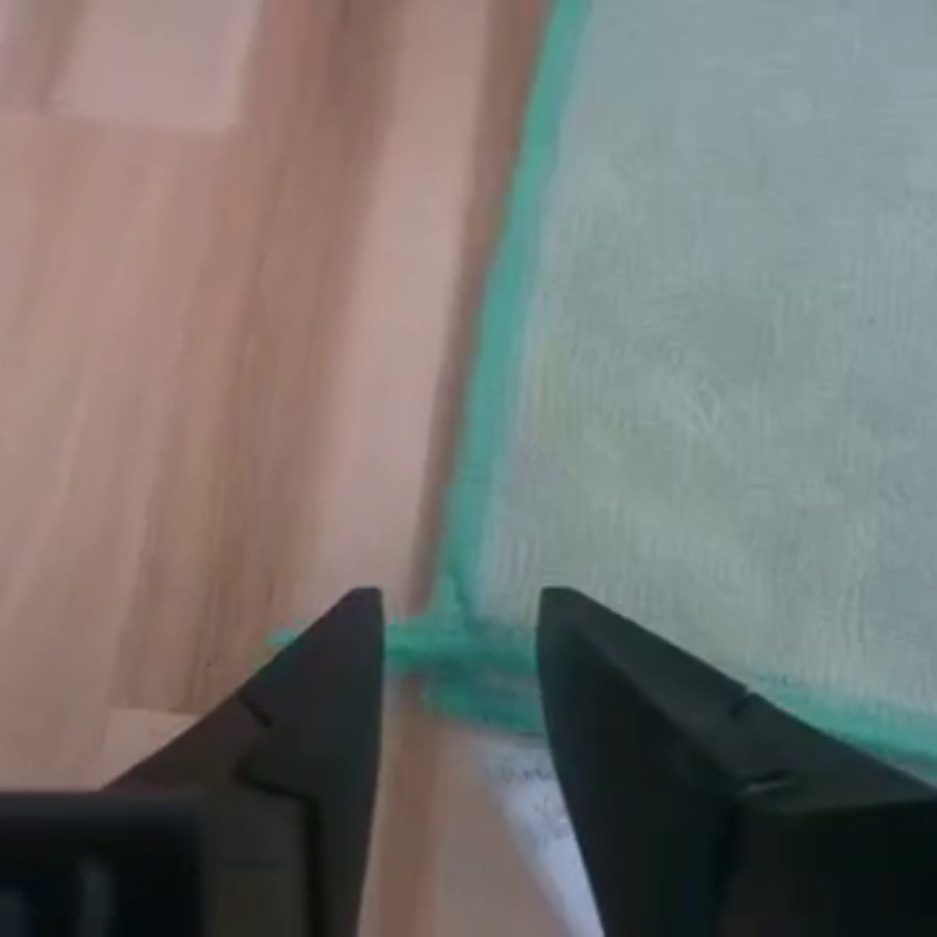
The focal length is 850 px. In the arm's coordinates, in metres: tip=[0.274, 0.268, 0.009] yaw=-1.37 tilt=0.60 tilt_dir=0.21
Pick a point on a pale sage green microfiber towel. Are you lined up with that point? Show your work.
Pale sage green microfiber towel: at (836, 430)
Spot straight below the gripper: (449, 632)
Error right in the picture ≈ 0.065 m
Error up in the picture ≈ 0.033 m
Picture right, in the arm's axes = (cos(yaw), sin(yaw)) = (cos(-1.37), sin(-1.37)) = (0.199, -0.980)
Picture up, in the arm's axes = (-sin(yaw), cos(yaw)) = (0.980, 0.199)
Move = error right × picture right + error up × picture up = 0.065 × (0.199, -0.980) + 0.033 × (0.980, 0.199) = (0.045, -0.057) m
Goal = tip + move = (0.274, 0.268) + (0.045, -0.057) = (0.319, 0.211) m
Length of the move = √(0.045² + (-0.057)²) = 0.073 m
Lined up (within 0.02 m)? 0.073 ≥ 0.02, so no
